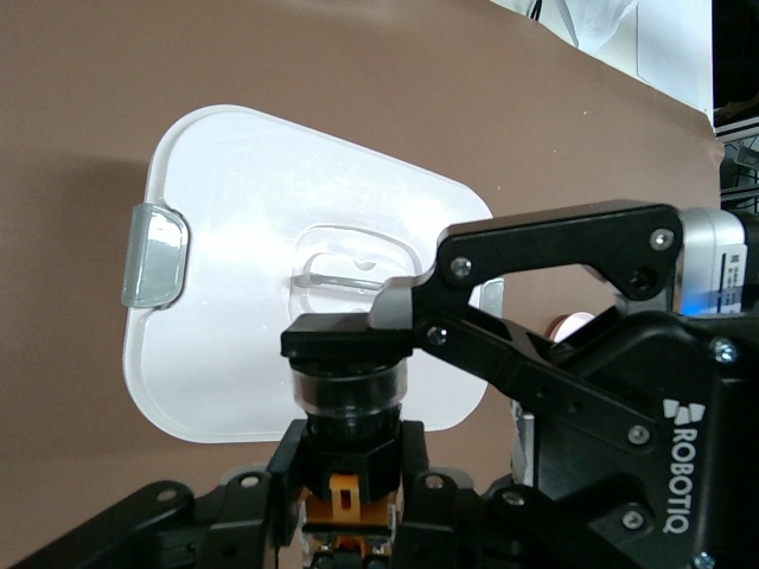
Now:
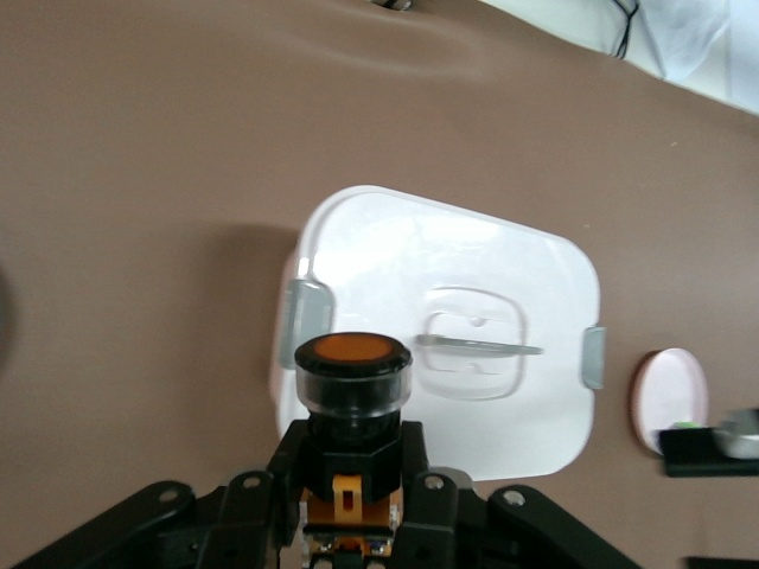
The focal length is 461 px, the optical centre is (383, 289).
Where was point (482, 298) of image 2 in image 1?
[370, 240]
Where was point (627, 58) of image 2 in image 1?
[542, 21]
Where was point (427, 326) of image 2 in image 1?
[306, 266]
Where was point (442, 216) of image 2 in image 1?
[325, 147]
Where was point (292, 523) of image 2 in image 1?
on the gripper
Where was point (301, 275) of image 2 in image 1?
[150, 199]
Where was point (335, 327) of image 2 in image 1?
[191, 260]
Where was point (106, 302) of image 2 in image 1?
out of view
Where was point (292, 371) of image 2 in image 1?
[138, 310]
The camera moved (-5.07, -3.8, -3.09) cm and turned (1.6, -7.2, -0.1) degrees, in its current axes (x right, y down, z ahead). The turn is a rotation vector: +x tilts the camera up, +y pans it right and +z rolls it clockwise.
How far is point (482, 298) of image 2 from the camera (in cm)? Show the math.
In image 1: (370, 240)
Lens distortion: small
Without the rotation = (370, 240) rotated by (-1.6, 7.2, 0.1) degrees = (428, 253)
Shift in x = 428 - 482 = -54 px
Pixels from centre = 428 - 383 = 45 px
Depth = (focal length * move right - pixels from centre * move ahead) / shift = (461 * (-5.07) - 45 * (-3.09)) / (-54) = (-2337.27 - (-139.05)) / (-54) = -2198.22 / (-54) = 40.7 cm
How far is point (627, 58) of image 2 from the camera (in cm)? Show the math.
In image 1: (542, 21)
Lens distortion: small
Without the rotation = (542, 21) rotated by (-1.6, 7.2, 0.1) degrees = (607, 25)
Shift in y = 25 - 58 = -33 px
Pixels from centre = 25 - 289 = -264 px
Depth = (focal length * move down - pixels from centre * move ahead) / shift = (461 * (-3.8) - (-264) * (-3.09)) / (-33) = (-1751.8 - 815.76) / (-33) = -2567.56 / (-33) = 77.8 cm
